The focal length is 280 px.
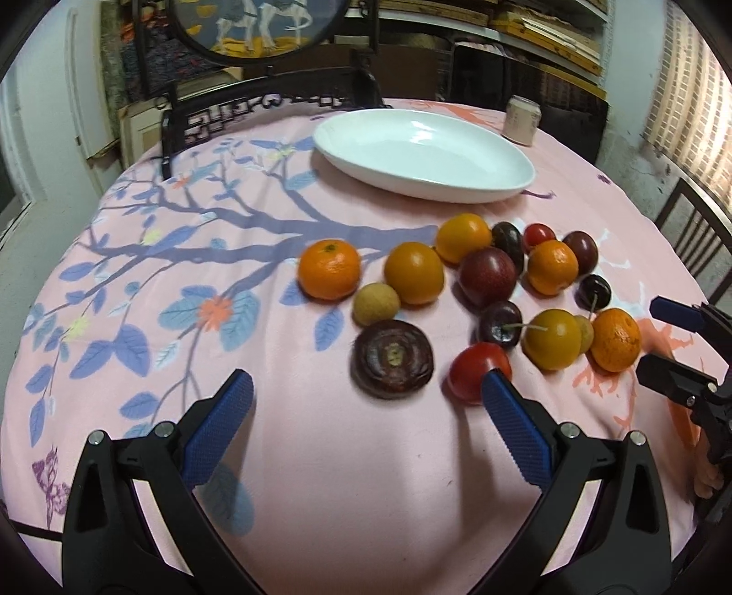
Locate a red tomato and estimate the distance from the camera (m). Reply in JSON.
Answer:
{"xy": [476, 373], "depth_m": 0.117}

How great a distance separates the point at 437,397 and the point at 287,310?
0.098m

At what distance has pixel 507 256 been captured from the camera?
0.525 ft

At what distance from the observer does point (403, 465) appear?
111 millimetres

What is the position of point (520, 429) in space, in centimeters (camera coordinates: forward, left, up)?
(7.3, -5.0, -4.5)

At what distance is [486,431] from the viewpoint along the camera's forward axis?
0.120m

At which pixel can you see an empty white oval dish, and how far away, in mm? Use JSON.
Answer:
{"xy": [423, 154], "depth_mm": 311}

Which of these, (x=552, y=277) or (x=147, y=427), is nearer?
(x=147, y=427)

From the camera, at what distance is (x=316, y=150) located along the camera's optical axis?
0.305 metres

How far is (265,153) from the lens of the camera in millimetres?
310

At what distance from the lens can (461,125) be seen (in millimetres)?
348

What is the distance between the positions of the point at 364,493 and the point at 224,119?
1.624ft

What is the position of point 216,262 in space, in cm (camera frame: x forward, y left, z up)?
(18.7, 11.1, 2.1)

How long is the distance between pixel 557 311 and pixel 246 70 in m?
1.269

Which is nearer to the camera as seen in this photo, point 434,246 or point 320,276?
point 320,276

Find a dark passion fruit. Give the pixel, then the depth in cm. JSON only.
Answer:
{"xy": [392, 362], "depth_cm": 12.7}

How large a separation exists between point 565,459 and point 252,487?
4.88 inches

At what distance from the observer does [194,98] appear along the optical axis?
0.960ft

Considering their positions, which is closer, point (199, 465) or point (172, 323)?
point (199, 465)

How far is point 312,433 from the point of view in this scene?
0.391 feet
